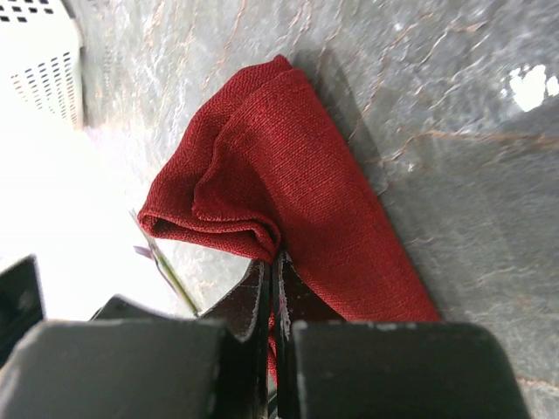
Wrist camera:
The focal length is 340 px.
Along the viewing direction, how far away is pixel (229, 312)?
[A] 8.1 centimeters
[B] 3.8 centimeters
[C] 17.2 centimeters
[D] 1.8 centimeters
[A]
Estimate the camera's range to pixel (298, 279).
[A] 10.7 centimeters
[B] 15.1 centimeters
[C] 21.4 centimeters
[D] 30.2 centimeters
[A]
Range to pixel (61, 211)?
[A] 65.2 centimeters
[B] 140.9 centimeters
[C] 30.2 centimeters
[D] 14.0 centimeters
[A]
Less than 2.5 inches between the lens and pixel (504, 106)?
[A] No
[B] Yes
[A]
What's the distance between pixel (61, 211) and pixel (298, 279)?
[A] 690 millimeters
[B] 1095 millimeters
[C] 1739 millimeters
[A]
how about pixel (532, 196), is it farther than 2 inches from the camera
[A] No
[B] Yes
[B]
